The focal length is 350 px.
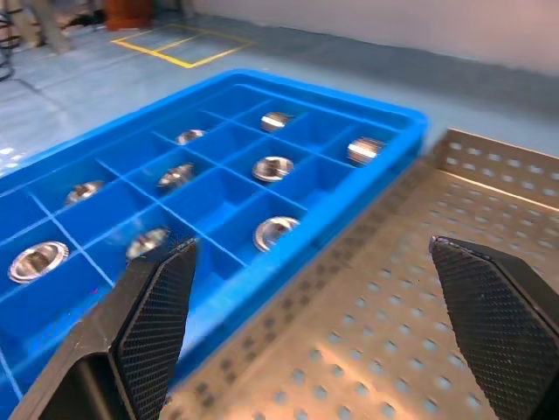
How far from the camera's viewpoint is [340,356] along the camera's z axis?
0.189 meters

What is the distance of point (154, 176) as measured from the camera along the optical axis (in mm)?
294

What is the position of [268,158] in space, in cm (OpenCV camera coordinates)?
(-0.4, -4.2, 28.9)

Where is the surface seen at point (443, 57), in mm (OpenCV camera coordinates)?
(249, -223, 504)

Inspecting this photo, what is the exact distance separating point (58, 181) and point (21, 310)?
4.86 inches

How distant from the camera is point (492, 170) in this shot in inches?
11.14

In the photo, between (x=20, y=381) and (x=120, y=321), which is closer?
(x=120, y=321)

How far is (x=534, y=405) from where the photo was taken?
0.204 feet

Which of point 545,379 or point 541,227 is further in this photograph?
point 541,227

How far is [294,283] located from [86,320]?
0.136 m

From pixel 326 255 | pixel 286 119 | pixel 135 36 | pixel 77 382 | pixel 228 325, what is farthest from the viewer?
pixel 135 36

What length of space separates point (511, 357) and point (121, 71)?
715mm

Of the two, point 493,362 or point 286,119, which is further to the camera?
point 286,119

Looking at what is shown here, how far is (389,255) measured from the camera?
0.237 metres

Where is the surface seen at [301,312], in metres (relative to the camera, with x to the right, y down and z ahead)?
(0.017, 0.063, 0.209)

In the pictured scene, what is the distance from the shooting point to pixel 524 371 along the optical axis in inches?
2.52

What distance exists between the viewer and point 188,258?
9.1 centimetres

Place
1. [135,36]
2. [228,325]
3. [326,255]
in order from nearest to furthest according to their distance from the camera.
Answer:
[228,325]
[326,255]
[135,36]

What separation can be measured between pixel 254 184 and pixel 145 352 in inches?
7.79

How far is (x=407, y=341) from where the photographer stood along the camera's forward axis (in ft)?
0.631

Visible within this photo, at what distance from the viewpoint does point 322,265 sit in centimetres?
20.8

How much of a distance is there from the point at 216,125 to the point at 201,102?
34mm

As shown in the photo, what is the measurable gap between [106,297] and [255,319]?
114 millimetres
